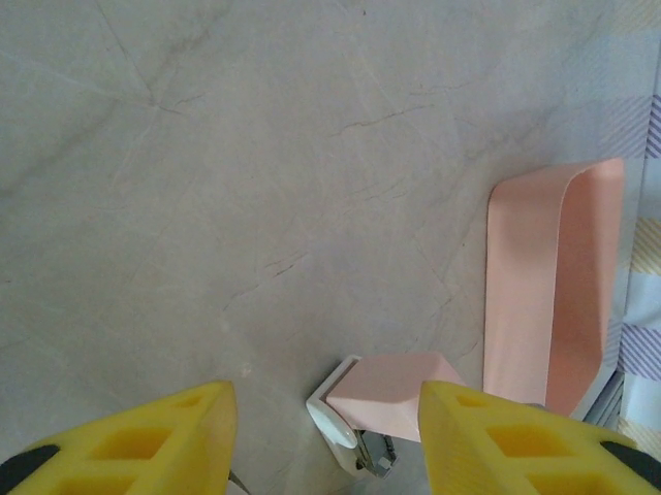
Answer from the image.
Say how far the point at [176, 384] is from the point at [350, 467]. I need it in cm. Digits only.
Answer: 9.8
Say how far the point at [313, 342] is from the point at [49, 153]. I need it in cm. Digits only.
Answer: 11.3
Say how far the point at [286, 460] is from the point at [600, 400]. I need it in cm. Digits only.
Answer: 61.0
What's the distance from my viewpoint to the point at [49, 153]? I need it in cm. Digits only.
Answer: 9.7
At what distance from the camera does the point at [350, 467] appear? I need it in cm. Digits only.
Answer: 18.3
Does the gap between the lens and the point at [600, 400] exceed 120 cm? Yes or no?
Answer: No.
